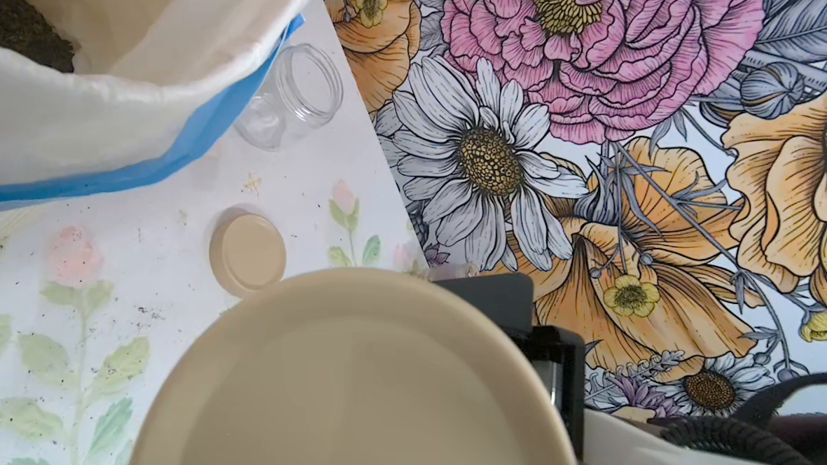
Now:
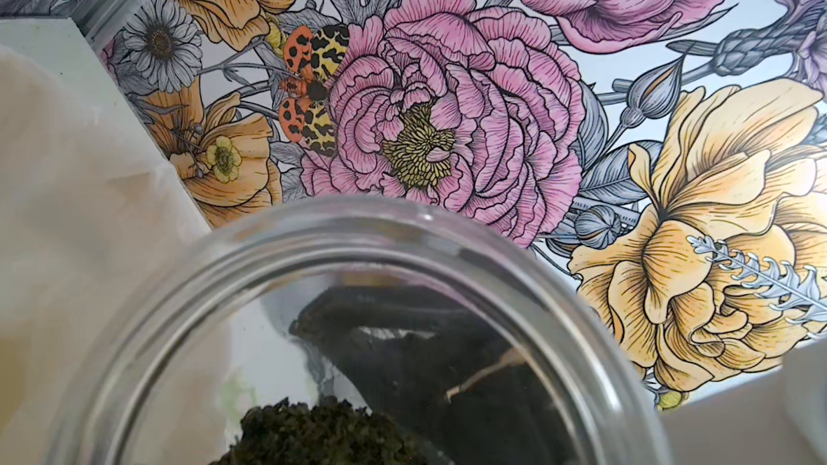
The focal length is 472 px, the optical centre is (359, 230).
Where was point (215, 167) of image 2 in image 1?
[362, 11]
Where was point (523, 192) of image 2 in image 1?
[683, 43]
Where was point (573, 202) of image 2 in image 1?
[745, 57]
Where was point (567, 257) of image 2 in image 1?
[723, 126]
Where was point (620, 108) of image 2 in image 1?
out of view
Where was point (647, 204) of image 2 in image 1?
out of view
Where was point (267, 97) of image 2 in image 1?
out of view
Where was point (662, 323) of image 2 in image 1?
out of view
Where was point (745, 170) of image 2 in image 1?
out of view
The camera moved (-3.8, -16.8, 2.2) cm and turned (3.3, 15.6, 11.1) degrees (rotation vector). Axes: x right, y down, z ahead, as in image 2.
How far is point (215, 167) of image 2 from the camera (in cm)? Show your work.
Match in image 1: (362, 11)
Lens distortion: small, but non-square pixels can throw off triangulation
Depth ≈ 69.2 cm
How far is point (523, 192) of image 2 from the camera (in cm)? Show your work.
Match in image 1: (683, 43)
Lens distortion: small, but non-square pixels can throw off triangulation
Depth ≈ 58.2 cm
